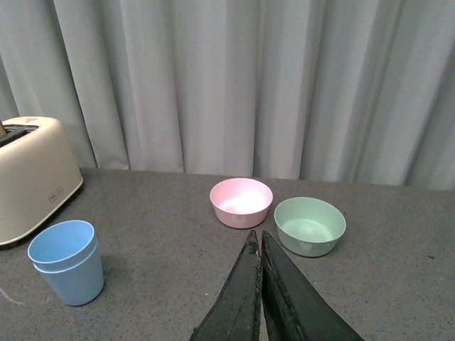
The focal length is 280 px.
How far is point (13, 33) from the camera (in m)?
0.537
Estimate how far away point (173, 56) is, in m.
0.569
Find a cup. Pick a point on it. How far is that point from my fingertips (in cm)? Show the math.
Where the fingertips would meet: at (250, 237), depth ≈ 10.0 cm
Cup: at (64, 245), depth ≈ 38.1 cm
Forward = object depth - fingertip depth = 38.1 - 10.0 = 28.1 cm
Right of the fingertips ≈ -23.0 cm
Down from the fingertips ≈ 7.5 cm
Straight-line distance = √(forward² + right² + down²) = √(28.1² + (-23.0)² + 7.5²) = 37.1 cm
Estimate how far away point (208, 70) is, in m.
0.572
